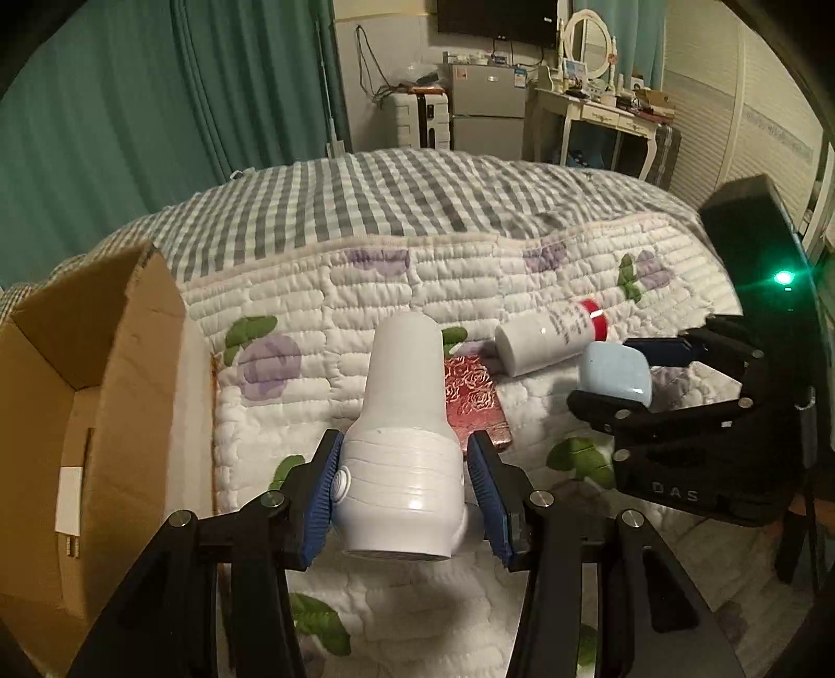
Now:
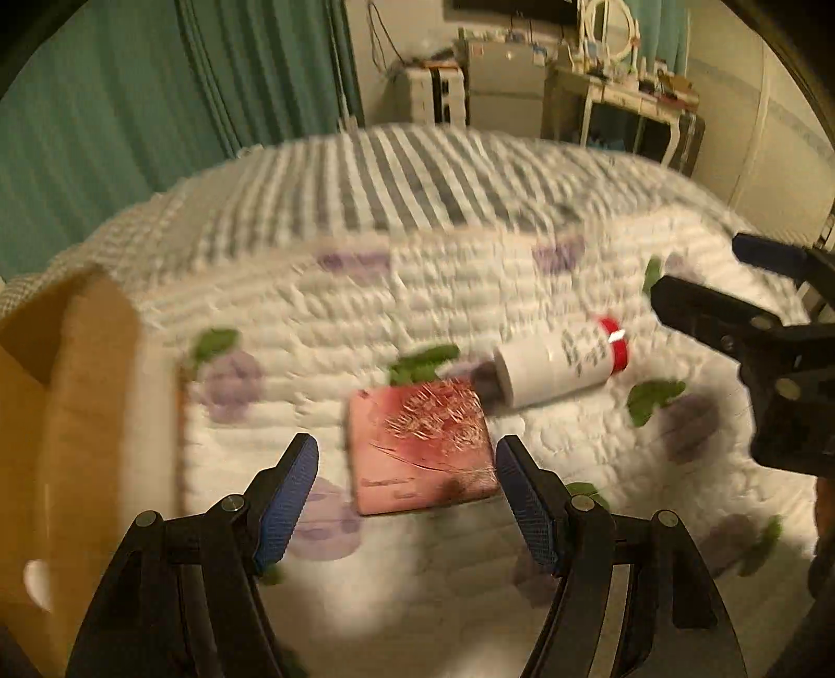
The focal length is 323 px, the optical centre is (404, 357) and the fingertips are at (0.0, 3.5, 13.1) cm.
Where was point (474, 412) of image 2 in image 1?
[484, 381]
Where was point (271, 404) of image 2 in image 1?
[308, 380]
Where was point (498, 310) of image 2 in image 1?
[498, 300]
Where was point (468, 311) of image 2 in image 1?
[473, 301]
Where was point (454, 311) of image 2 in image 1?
[462, 301]
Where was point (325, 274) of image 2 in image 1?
[355, 268]
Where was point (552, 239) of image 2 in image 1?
[538, 243]
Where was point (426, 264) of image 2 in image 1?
[438, 262]
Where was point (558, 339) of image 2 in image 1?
[547, 316]
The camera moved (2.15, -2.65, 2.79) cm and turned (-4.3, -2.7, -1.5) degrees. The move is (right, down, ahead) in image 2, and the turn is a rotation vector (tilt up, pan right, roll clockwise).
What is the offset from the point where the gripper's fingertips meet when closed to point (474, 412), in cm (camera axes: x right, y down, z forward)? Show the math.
In image 1: (484, 381)
Lens distortion: small
Without the rotation = (484, 381) rotated by (4.3, 2.7, 1.5) degrees = (500, 359)
Parallax in y = 359 - 412 = -53 px
Pixels from centre = 359 - 357 = 2 px
Depth = (focal length × move down - pixels from centre × move ahead) / parallax = (323 × (-2.65) - 2 × 2.79) / (-53) = (-855.95 - 5.58) / (-53) = -861.53 / (-53) = 16.3 cm
Right of the camera = (x - centre x) × depth / focal length = (474 - 404) × 16.3 / 323 = 3.5 cm
Down from the camera = (y - centre y) × depth / focal length = (412 - 357) × 16.3 / 323 = 2.8 cm
From the fingertips = (right, down, depth) - fingertips = (3.5, 2.8, 16.3) - (0.0, 3.5, 13.1) = (3.5, -0.7, 3.2) cm
Between the fingers? no
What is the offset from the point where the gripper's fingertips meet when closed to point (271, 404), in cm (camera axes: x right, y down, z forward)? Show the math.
In image 1: (308, 380)
Lens distortion: too large to triangulate
Estimated depth ≈ 15.9 cm
Right of the camera ≈ -7.0 cm
Down from the camera ≈ 2.5 cm
From the fingertips = (right, down, depth) - fingertips = (-7.0, 2.5, 15.9) - (0.0, 3.5, 13.1) = (-7.0, -1.0, 2.8) cm
Between the fingers? no
